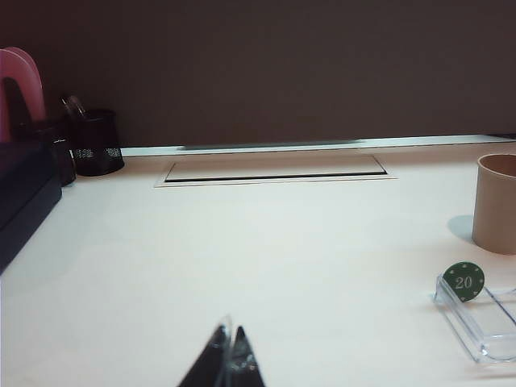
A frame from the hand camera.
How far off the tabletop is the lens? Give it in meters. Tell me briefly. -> The camera is at 0.24 meters.
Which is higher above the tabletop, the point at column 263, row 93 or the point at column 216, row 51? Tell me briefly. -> The point at column 216, row 51 is higher.
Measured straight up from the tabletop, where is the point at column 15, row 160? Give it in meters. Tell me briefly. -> Its height is 0.09 meters.
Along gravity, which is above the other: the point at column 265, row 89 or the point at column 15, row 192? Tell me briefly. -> The point at column 265, row 89 is higher.
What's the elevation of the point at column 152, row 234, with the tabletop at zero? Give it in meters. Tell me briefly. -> Its height is 0.00 meters.
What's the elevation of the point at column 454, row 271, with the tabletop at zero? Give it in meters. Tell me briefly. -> It's 0.03 meters up.
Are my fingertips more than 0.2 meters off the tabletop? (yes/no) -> No.
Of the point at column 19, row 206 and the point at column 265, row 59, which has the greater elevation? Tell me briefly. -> The point at column 265, row 59 is higher.
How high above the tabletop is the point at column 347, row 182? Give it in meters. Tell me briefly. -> Its height is 0.00 meters.
